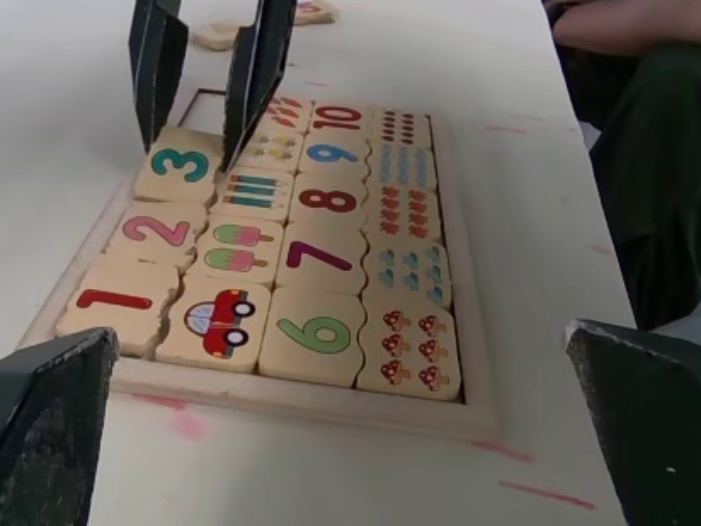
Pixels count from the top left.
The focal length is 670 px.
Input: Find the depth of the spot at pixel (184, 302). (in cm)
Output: I'd estimate 19.8 cm.
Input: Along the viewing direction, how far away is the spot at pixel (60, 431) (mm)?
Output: I'd say 75 mm.
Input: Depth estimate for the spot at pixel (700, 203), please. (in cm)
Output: Approximately 80.2 cm.
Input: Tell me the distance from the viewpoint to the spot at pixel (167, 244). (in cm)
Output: About 22.0 cm.
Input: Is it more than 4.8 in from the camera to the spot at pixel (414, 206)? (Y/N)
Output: Y
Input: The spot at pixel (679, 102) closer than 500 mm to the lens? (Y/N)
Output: N
